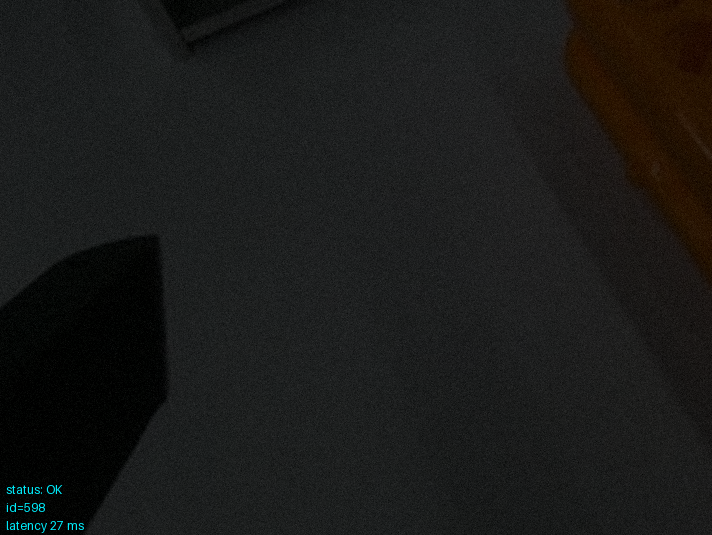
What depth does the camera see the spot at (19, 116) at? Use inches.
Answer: 10.5 in
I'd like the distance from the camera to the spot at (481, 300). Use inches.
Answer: 8.4 in
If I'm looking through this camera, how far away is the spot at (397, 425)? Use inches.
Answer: 8.0 in
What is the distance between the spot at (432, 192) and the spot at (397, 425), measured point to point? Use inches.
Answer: 2.8 in
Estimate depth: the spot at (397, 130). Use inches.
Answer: 9.4 in
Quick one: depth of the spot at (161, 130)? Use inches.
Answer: 10.1 in
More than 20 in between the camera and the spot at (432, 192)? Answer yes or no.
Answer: No
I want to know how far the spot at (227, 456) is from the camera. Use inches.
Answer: 8.3 in
